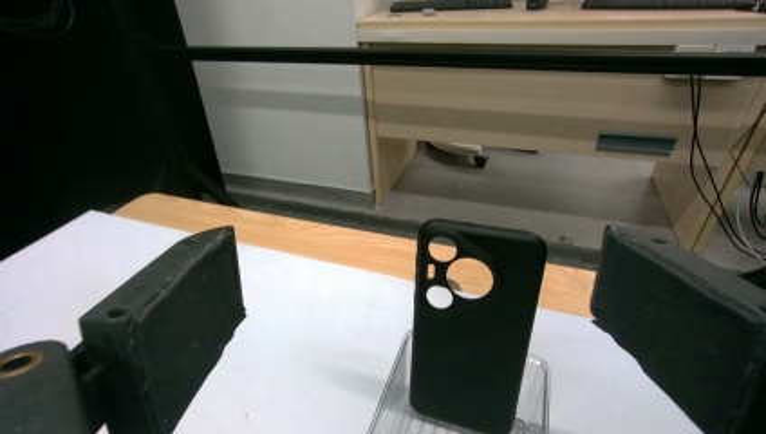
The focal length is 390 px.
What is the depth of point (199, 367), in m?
0.076
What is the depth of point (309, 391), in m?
0.334
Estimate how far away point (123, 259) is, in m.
0.502
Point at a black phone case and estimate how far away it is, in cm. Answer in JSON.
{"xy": [472, 335], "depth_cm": 25.7}
